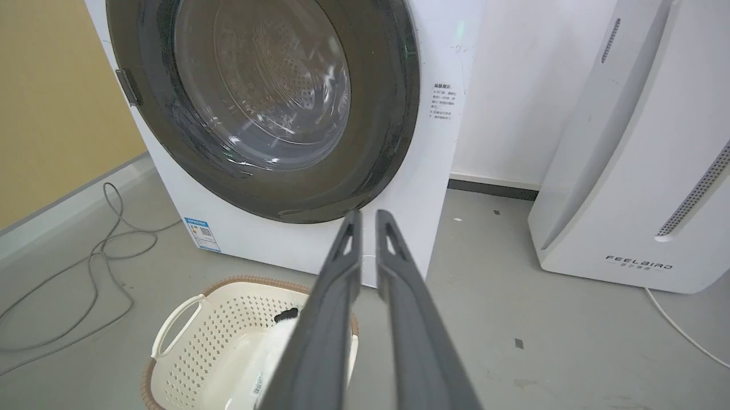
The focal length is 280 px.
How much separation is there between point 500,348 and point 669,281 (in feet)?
1.539

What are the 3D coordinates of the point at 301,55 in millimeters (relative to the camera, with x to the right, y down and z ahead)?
(-94, -222, 420)

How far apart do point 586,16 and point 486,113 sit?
31.2 cm

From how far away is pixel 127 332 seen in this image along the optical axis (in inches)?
23.51

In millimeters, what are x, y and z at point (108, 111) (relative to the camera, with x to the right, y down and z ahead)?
(-899, -320, 953)

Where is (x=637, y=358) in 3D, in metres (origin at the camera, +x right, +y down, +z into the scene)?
(0.570, 0.326, 0.551)

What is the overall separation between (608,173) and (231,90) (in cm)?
72.0

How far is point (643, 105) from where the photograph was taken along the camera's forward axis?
0.438 meters

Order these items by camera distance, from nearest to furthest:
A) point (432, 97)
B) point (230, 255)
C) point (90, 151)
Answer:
point (432, 97), point (230, 255), point (90, 151)

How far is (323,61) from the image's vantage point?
409 mm

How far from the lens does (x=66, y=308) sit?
64.0 centimetres

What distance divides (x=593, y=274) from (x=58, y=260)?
1.455 metres

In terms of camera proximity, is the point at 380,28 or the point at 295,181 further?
the point at 295,181

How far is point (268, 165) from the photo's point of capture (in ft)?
1.717

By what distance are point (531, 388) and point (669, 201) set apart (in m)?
0.448

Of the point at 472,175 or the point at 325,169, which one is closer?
the point at 325,169

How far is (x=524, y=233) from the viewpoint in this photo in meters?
0.853

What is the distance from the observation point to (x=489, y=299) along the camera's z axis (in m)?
0.676

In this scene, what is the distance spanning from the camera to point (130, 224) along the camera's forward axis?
888 mm

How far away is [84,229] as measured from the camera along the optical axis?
0.869 m

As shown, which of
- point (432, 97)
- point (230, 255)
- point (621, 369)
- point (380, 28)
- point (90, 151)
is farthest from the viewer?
point (90, 151)

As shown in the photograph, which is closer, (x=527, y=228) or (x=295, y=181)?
(x=295, y=181)

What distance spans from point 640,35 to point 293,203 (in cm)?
64.0
